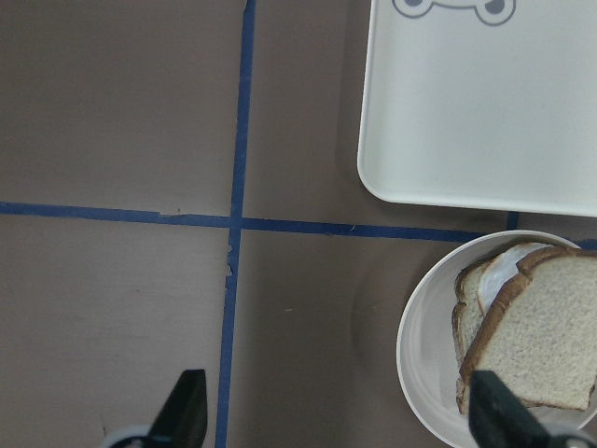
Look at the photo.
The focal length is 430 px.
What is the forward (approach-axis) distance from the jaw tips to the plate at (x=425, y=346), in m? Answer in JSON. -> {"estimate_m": 0.215}
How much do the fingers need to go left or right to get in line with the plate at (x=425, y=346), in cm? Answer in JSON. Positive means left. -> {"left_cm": -9.6}
